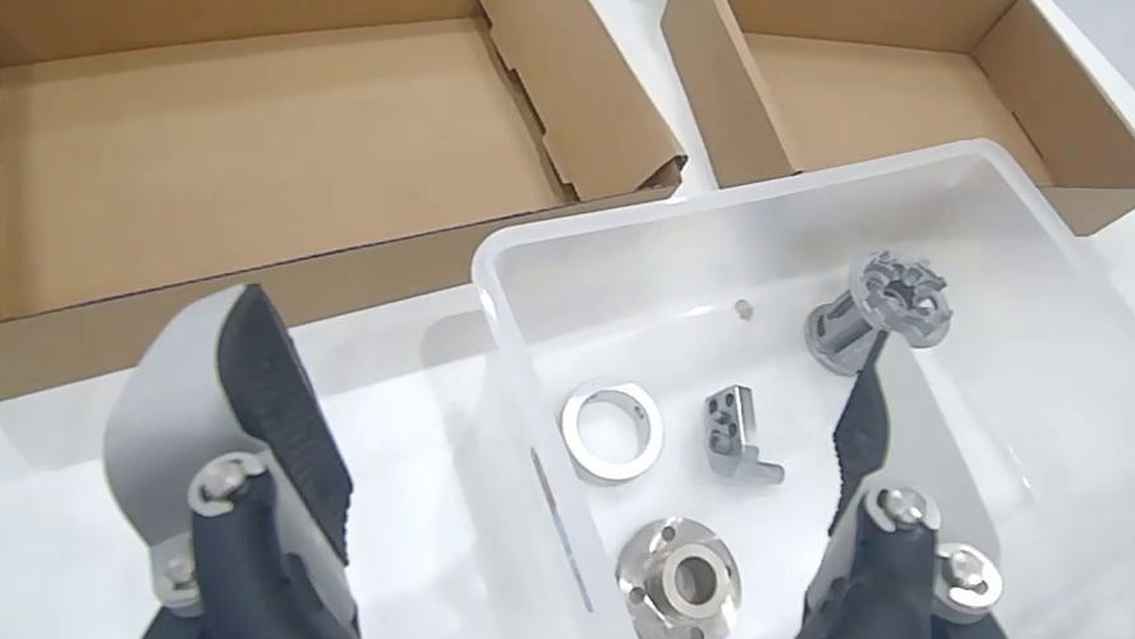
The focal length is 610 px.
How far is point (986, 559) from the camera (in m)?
0.081
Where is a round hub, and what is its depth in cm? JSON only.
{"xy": [679, 582], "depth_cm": 26.3}
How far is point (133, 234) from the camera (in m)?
0.302
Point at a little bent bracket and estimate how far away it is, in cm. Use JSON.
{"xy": [738, 436], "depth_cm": 29.0}
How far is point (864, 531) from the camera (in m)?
0.081
